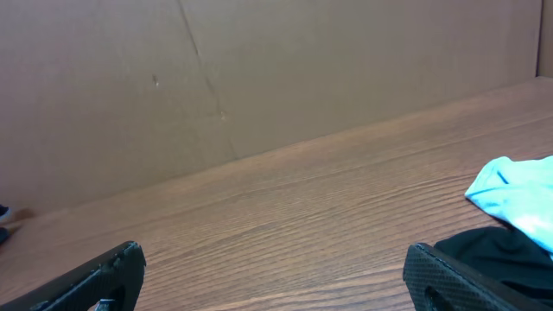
Relative to the gripper, is the black fabric at (x=498, y=250) on the left? (yes/no)
no
Camera view: the cloth at (x=510, y=191) left or right of the gripper?
right
How far should the end effector advance along its axis to be level with the cloth at (x=510, y=191)?
approx. 0.184 metres
How far in the gripper's pointing direction does the black fabric at (x=498, y=250) lie beyond the fingertips?
approx. 0.126 metres
